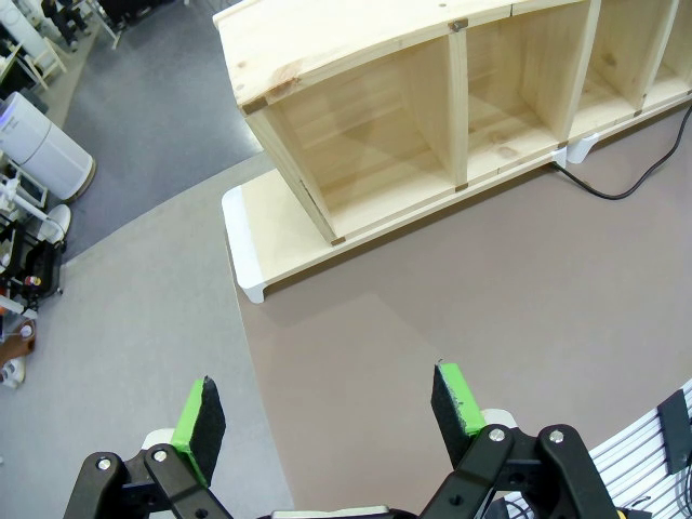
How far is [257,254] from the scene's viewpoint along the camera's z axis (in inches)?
22.90

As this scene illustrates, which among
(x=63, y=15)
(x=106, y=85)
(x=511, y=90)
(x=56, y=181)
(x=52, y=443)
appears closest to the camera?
(x=511, y=90)

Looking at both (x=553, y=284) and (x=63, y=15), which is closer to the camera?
(x=553, y=284)

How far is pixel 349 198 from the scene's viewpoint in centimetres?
56.0

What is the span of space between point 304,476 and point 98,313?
1.845 m

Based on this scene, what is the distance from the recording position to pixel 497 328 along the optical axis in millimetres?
505

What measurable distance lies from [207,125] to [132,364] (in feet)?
4.663

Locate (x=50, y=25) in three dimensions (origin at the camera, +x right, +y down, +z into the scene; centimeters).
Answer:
(-411.2, -334.0, 353.7)

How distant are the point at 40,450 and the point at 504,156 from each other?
258.7 cm

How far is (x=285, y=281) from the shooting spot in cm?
61.2

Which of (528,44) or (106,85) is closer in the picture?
(528,44)

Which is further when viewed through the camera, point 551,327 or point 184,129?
point 184,129

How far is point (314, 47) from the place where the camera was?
312 mm

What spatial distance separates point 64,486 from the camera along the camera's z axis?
4.833 ft

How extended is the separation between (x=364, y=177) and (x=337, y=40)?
27.2 centimetres

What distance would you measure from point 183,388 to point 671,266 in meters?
1.702

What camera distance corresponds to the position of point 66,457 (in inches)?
60.46

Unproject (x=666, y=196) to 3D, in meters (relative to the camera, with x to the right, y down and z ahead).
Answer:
(0.547, -0.118, 0.500)

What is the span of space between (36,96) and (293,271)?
17.522 ft

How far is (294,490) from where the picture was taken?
1.583 ft

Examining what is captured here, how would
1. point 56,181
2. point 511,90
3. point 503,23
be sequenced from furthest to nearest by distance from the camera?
point 56,181
point 511,90
point 503,23

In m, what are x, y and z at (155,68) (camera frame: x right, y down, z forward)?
(-1.564, -1.614, 2.673)

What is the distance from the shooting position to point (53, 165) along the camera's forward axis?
2017 millimetres
